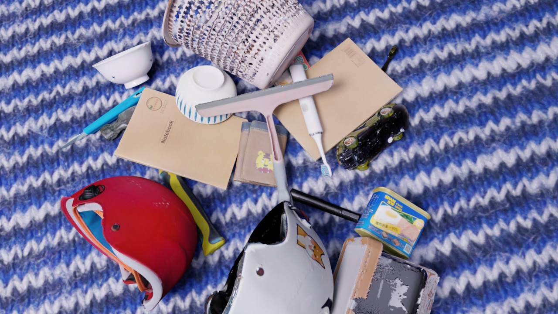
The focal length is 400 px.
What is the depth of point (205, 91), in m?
0.712
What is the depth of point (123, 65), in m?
0.747
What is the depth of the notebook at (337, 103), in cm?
74.4
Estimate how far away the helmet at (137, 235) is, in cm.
65.0
